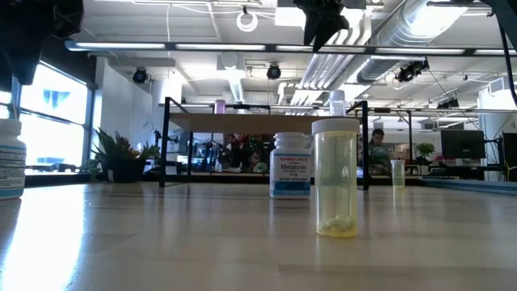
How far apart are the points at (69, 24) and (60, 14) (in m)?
0.02
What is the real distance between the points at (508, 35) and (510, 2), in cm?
5.2
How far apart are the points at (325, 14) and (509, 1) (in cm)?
28.5
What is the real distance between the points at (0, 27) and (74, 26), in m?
0.10
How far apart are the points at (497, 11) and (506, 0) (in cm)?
2.8
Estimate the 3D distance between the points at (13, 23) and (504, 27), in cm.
68.2
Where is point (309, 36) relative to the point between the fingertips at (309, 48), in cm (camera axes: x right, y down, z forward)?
-0.6, -1.2, -3.1
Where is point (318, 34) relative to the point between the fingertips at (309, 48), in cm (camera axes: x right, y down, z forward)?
2.3, -3.6, 1.3
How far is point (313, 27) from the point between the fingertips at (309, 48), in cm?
5.1
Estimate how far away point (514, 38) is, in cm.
42.0
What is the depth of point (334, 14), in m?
0.58
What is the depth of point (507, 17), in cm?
41.8
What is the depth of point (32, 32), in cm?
29.1
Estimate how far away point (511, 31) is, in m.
0.42
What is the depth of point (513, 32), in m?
0.42
